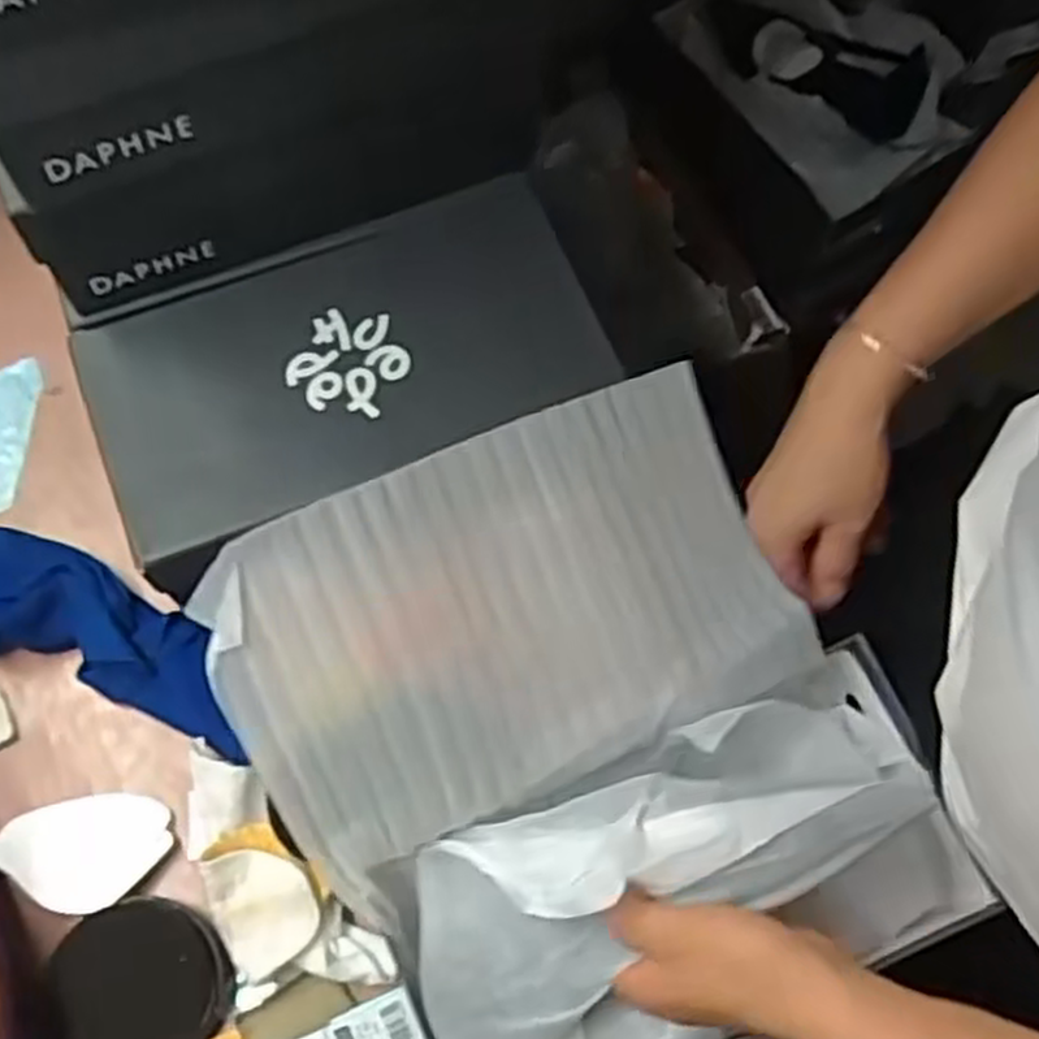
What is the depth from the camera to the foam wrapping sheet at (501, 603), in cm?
50.1
